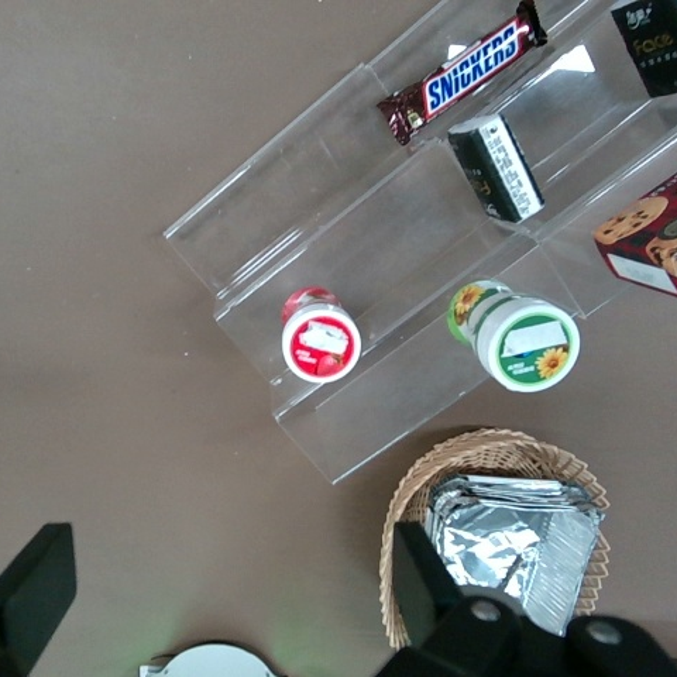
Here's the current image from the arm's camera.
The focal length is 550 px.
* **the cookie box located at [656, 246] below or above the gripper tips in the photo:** above
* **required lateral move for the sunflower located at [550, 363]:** right
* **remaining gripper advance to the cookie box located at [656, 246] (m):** 0.18
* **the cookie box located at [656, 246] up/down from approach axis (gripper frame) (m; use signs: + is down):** -0.09
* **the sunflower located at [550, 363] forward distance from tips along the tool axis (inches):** 7
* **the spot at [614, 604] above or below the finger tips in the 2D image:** below
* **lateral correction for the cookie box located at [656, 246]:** right
